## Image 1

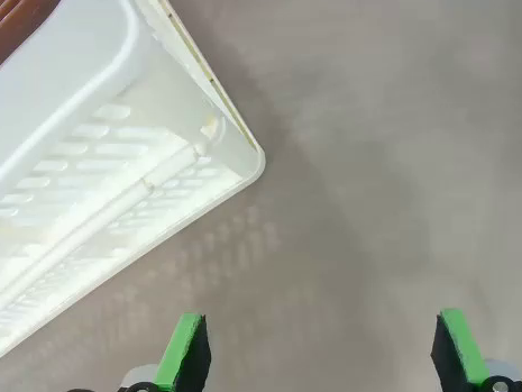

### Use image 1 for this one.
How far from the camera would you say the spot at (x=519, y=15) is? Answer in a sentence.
The camera is separated from the spot at (x=519, y=15) by 23.6 cm.

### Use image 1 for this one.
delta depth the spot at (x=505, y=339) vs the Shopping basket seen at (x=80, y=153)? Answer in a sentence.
Relative to the Shopping basket seen at (x=80, y=153), the spot at (x=505, y=339) is further back by 7.2 cm.

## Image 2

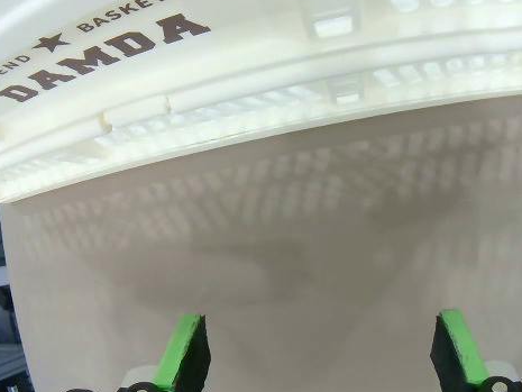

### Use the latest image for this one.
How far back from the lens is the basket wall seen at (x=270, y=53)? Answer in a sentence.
Along the camera's viewing axis, the basket wall seen at (x=270, y=53) is 12.1 cm out.

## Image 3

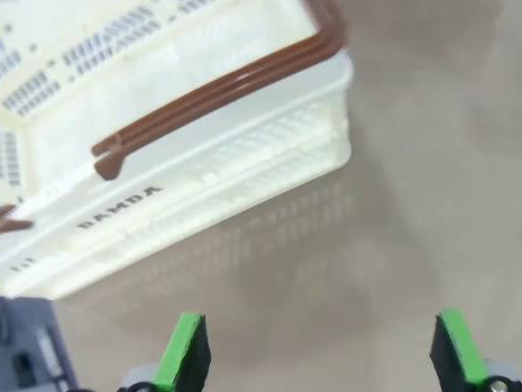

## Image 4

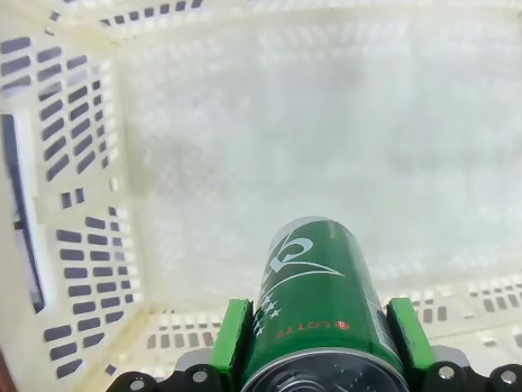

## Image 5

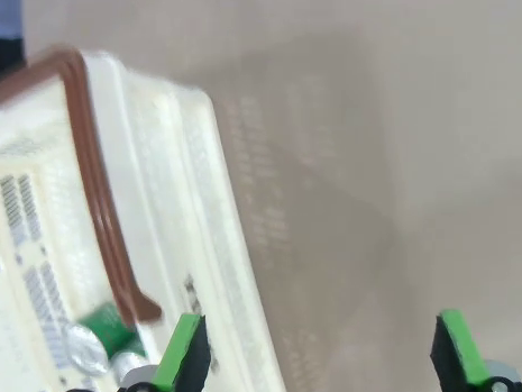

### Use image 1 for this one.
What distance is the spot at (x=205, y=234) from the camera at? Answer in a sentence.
The camera is separated from the spot at (x=205, y=234) by 26.8 cm.

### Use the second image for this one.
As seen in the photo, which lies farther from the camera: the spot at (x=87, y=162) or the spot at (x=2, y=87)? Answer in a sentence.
Of the spot at (x=87, y=162) and the spot at (x=2, y=87), the one farther from the camera is the spot at (x=87, y=162).

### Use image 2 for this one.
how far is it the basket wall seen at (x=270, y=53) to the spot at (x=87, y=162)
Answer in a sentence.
The Euclidean distance from the basket wall seen at (x=270, y=53) to the spot at (x=87, y=162) measures 15.1 cm.

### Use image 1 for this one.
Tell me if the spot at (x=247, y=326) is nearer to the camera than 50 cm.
Yes

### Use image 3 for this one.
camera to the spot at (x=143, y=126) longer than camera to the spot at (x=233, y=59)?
No

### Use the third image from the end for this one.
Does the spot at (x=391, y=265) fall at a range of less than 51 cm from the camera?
Yes

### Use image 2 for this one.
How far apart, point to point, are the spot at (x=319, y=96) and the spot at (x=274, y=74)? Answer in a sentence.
The straight-line distance between the spot at (x=319, y=96) and the spot at (x=274, y=74) is 5.6 cm.

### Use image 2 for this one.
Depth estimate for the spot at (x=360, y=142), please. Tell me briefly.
The camera depth at the spot at (x=360, y=142) is 20.9 cm.

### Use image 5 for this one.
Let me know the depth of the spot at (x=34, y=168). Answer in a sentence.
Measured from the camera, the spot at (x=34, y=168) is 44.0 cm away.

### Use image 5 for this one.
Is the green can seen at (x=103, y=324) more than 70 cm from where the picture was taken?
No

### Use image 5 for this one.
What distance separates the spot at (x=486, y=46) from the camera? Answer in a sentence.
The camera is separated from the spot at (x=486, y=46) by 32.1 cm.

